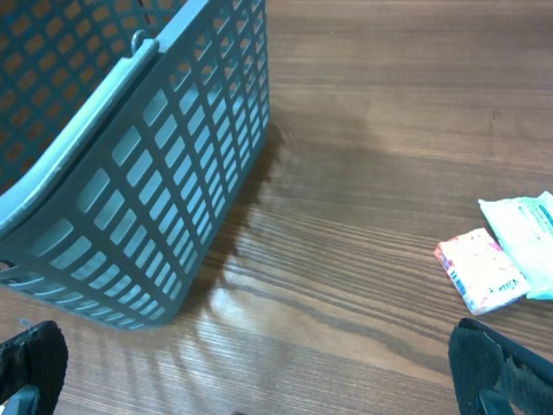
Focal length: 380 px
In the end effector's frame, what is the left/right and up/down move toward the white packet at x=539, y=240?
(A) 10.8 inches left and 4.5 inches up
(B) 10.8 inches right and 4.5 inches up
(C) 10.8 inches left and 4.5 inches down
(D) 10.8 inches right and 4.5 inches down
(D) 10.8 inches right and 4.5 inches down
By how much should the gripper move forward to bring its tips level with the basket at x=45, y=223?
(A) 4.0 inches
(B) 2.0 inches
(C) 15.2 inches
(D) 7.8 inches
(A) 4.0 inches
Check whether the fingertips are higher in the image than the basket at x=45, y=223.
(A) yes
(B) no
(B) no
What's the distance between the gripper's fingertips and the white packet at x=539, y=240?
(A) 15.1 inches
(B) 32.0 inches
(A) 15.1 inches
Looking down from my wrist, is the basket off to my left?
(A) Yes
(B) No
(A) Yes
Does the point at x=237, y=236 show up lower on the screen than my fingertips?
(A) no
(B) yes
(A) no
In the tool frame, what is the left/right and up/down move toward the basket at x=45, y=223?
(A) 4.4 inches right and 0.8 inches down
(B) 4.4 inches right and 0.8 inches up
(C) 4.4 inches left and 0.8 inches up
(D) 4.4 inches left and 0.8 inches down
(D) 4.4 inches left and 0.8 inches down
